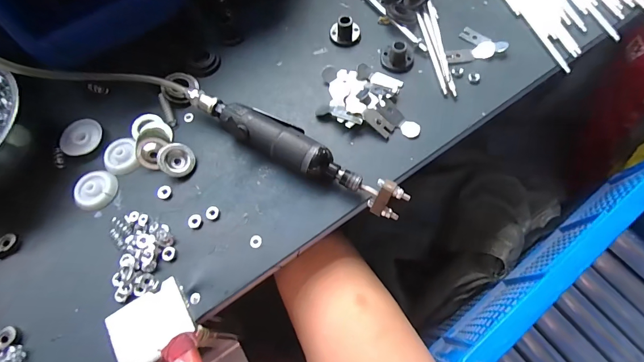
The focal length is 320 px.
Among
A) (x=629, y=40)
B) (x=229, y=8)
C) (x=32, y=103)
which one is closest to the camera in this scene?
(x=32, y=103)

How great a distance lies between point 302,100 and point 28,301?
381 millimetres

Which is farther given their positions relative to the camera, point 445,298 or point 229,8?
point 445,298

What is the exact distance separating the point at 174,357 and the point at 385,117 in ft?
1.082

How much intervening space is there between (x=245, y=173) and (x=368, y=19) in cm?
28.4

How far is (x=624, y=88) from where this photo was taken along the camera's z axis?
60.1cm

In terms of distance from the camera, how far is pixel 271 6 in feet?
1.605

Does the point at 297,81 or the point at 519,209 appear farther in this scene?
the point at 519,209

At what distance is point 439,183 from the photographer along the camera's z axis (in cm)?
68.1

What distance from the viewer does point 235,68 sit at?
0.441 meters

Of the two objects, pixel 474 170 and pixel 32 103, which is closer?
pixel 32 103

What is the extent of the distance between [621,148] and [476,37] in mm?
491

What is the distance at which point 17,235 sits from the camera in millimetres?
368

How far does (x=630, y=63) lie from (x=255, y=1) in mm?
652

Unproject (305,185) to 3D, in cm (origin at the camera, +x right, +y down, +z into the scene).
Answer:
(-1.9, 0.6, 37.2)

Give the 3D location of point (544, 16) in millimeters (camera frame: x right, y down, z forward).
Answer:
(308, -228, 447)

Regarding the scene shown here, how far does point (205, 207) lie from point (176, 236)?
1.70 inches

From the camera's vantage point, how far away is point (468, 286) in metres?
0.646

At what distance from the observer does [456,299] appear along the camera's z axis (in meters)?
0.661

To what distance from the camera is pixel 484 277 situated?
0.628 m

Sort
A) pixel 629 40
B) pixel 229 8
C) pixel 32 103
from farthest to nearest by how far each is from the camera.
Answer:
pixel 629 40 > pixel 229 8 > pixel 32 103

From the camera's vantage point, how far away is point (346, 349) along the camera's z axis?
353mm

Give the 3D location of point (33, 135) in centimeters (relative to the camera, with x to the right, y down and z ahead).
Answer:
(-33.0, -5.2, 36.9)
